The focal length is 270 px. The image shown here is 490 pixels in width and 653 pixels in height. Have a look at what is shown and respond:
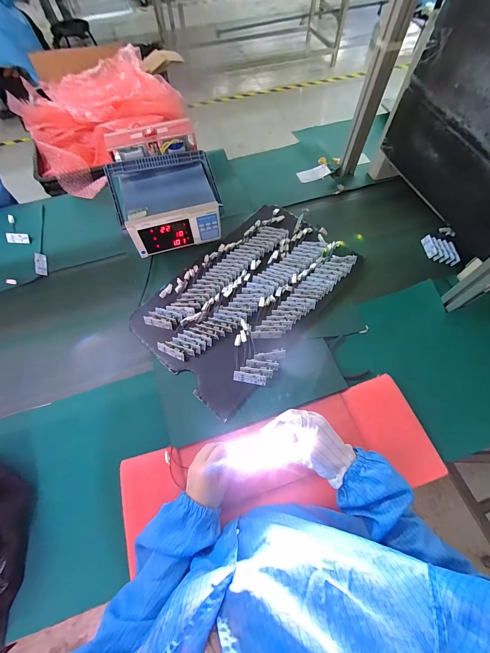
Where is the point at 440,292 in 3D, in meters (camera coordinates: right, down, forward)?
(0.465, -0.082, 0.637)

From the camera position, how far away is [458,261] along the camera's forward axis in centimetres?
68.8

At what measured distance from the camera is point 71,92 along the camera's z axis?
0.896 meters

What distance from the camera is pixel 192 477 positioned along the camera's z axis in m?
0.419

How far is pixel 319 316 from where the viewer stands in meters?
0.612

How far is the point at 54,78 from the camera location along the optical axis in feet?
3.324

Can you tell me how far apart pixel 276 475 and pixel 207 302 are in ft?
1.228

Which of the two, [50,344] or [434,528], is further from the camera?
[434,528]

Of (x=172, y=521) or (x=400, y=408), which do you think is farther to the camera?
(x=400, y=408)

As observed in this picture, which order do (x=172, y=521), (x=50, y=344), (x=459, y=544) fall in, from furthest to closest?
(x=459, y=544)
(x=50, y=344)
(x=172, y=521)

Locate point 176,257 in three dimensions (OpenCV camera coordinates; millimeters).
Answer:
(-184, -184, 718)

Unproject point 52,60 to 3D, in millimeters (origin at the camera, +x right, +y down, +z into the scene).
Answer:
(-715, -985, 995)

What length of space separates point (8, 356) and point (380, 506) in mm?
890

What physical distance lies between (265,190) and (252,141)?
1.682 metres

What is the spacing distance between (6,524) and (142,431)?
27.0 centimetres

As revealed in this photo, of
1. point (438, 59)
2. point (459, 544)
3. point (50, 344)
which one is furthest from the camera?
point (459, 544)

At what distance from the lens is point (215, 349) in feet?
1.870

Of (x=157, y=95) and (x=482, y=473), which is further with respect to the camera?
(x=482, y=473)

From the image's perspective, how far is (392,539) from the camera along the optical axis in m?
0.333

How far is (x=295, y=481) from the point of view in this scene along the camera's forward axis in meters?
0.459

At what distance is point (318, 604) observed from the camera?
209 millimetres

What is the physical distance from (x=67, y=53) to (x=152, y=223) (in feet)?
3.336

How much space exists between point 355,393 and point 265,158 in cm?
80.7
